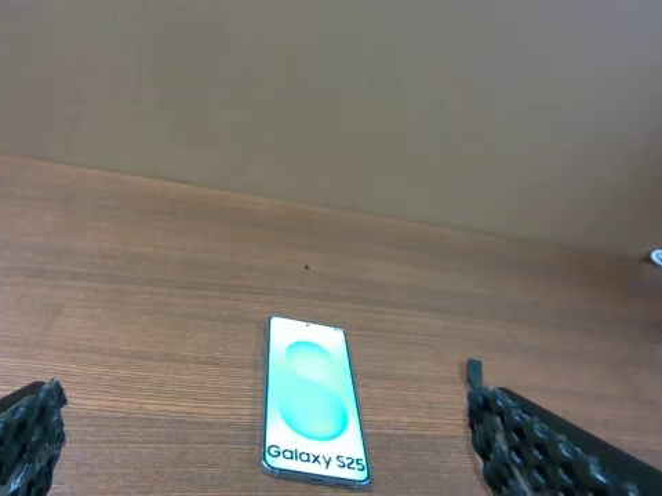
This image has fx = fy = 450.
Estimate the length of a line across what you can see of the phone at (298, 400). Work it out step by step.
Actual span ≈ 6.9 cm
Edge pixels: (265, 399), (358, 404)
Span in pixels = √((358 - 265)² + (404 - 399)²) = 93 px
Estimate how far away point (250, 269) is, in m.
0.46
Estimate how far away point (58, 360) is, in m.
0.31
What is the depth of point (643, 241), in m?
0.75
